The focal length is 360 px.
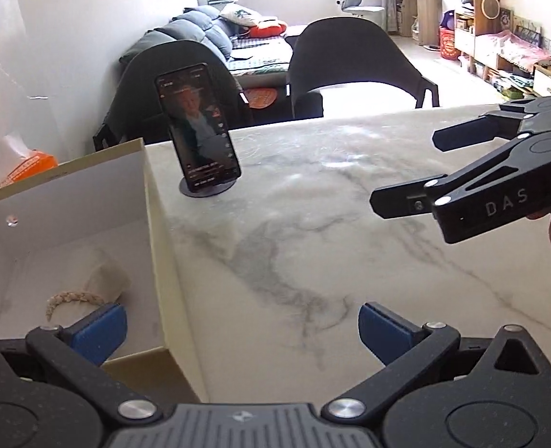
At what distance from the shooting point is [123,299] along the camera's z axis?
1.173 ft

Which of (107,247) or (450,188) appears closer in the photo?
(450,188)

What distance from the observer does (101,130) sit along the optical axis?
1.041 meters

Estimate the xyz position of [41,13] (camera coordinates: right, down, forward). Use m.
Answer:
(-0.673, -0.627, 0.744)

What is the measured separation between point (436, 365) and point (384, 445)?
0.107 feet

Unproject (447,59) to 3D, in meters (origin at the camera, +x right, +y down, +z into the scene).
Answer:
(1.982, -1.832, 3.393)

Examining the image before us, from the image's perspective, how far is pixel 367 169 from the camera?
1.655 ft

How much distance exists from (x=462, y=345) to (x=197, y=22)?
9.268 ft

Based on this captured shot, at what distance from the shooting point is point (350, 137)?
0.583 m

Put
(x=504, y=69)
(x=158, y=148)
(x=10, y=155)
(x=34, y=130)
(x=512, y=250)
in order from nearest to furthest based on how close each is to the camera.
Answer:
1. (x=512, y=250)
2. (x=10, y=155)
3. (x=158, y=148)
4. (x=34, y=130)
5. (x=504, y=69)

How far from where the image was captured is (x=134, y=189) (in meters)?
0.440

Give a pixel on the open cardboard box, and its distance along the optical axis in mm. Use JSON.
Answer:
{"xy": [154, 234], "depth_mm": 264}

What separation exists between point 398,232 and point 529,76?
9.644ft

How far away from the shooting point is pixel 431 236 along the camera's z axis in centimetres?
38.7

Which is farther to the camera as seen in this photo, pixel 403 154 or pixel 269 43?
pixel 269 43

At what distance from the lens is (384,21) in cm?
433.5

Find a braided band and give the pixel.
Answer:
(74, 296)

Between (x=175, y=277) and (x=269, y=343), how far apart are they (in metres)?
0.117

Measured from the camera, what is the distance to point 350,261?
0.372 meters
